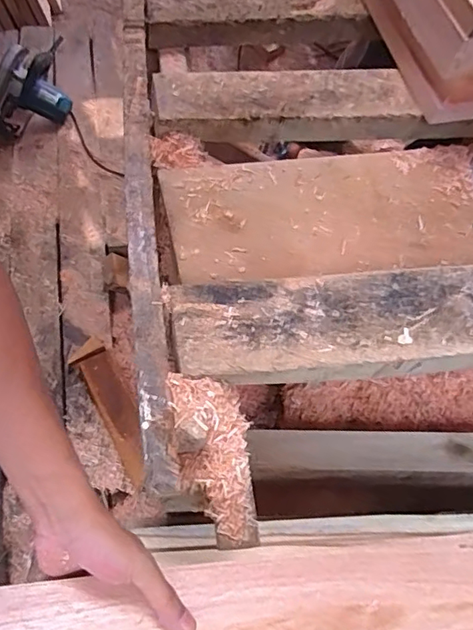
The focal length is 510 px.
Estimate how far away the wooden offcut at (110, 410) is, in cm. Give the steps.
Edges: (78, 348), (144, 478)
Real span: about 33.4 cm
Apparent span = sqrt((144 - 78)^2 + (478 - 348)^2) = 146 px
Depth = focal length * real span / apparent span = 510 * 33.4 / 146 = 116.7 cm
